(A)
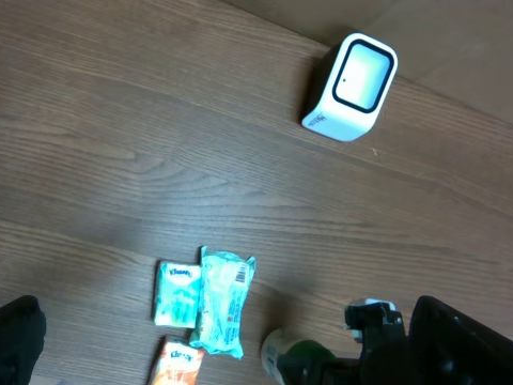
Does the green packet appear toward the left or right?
Left.
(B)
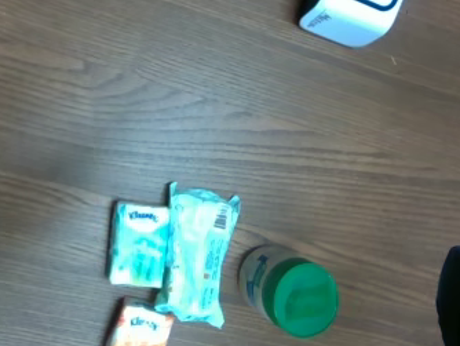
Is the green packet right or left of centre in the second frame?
Left.
